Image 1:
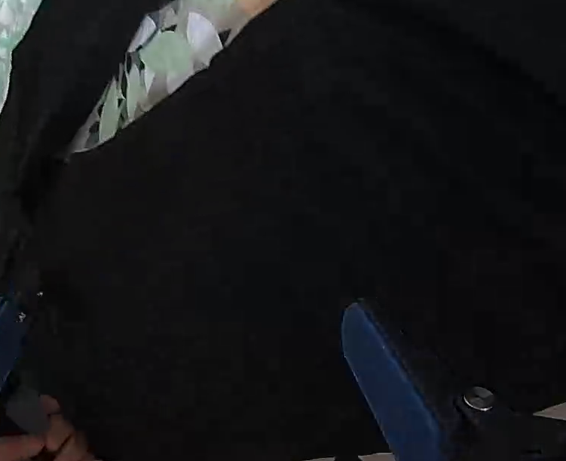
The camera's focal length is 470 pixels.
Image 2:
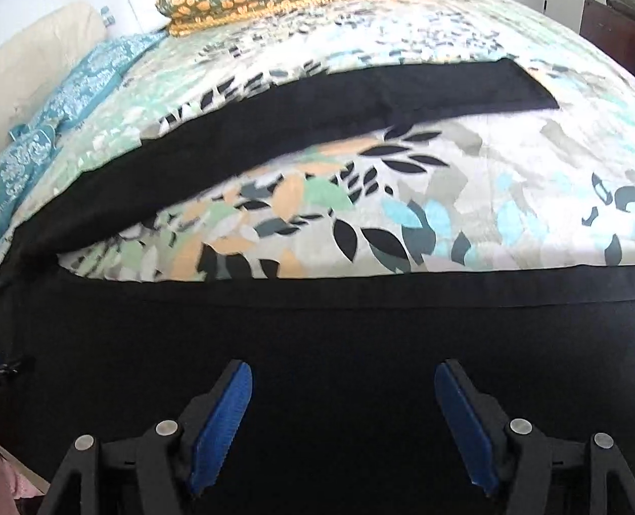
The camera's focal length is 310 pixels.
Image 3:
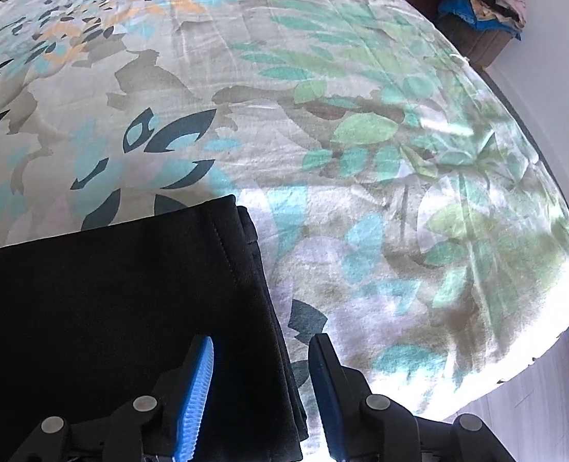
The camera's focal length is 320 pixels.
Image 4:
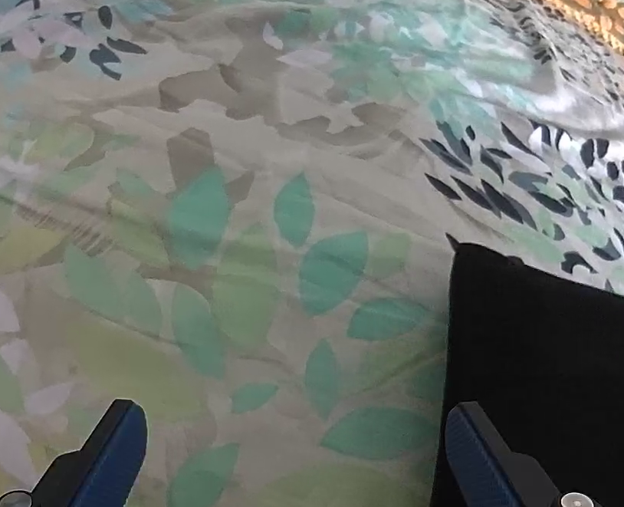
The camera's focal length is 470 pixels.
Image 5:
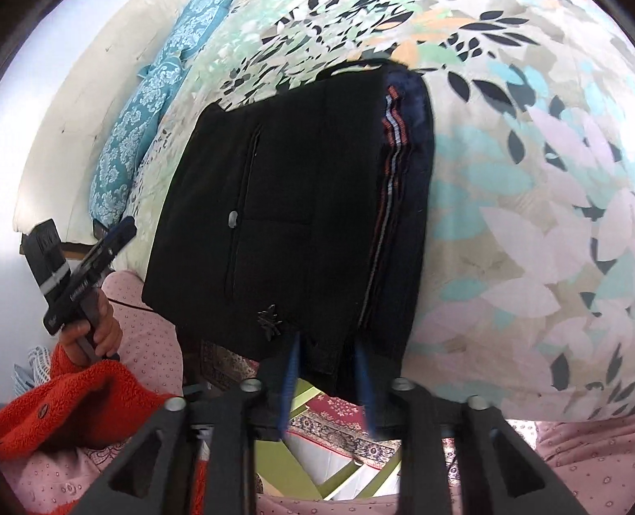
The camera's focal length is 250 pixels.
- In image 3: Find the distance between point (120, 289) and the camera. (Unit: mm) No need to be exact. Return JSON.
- {"estimate_mm": 149}
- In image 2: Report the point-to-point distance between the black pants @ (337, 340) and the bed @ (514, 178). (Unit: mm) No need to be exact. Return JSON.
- {"estimate_mm": 195}
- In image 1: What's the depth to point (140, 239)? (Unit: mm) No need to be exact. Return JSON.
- {"estimate_mm": 263}
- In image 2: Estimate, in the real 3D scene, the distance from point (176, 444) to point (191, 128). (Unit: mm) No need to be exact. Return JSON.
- {"estimate_mm": 422}
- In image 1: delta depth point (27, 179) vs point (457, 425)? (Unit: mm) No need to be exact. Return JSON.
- {"estimate_mm": 271}
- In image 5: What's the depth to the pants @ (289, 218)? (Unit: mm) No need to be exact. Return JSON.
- {"estimate_mm": 151}
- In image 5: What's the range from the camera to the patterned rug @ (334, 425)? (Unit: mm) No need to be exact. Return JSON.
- {"estimate_mm": 636}
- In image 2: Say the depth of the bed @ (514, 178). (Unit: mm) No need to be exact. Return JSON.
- {"estimate_mm": 215}
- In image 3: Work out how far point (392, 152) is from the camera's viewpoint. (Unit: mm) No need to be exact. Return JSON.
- {"estimate_mm": 239}
